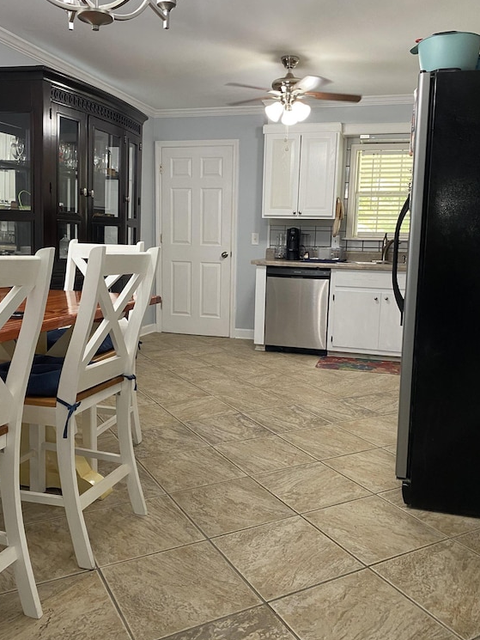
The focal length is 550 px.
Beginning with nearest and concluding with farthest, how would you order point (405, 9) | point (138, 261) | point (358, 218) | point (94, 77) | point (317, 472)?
point (138, 261), point (317, 472), point (405, 9), point (94, 77), point (358, 218)

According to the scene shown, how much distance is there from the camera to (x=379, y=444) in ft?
9.83

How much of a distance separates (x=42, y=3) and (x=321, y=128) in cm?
283

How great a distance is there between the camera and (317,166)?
536 centimetres

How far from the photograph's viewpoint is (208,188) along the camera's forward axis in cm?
604

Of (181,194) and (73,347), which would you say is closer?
(73,347)

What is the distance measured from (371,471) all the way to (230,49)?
3141mm

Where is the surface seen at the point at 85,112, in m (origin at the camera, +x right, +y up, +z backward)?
(-1.15, 1.54, -4.04)

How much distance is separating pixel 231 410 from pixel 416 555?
1784 millimetres

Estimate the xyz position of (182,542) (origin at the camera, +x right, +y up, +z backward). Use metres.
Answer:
(-0.21, -0.80, -1.97)

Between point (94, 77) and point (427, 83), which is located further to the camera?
point (94, 77)

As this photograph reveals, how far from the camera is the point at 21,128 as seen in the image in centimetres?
369

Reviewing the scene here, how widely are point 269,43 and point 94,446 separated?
3047 millimetres

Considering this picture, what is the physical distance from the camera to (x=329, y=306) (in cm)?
519

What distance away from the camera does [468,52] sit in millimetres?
2117

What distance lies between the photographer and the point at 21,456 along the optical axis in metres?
2.23

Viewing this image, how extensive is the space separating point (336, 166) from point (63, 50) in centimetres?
262

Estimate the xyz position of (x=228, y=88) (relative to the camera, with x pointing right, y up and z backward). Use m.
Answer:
(-0.10, 2.18, -5.13)

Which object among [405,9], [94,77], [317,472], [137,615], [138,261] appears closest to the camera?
[137,615]

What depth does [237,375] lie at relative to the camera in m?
4.48

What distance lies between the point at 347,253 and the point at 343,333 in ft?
3.34

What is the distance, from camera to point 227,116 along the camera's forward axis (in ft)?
19.4

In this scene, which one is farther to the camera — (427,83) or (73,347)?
(427,83)
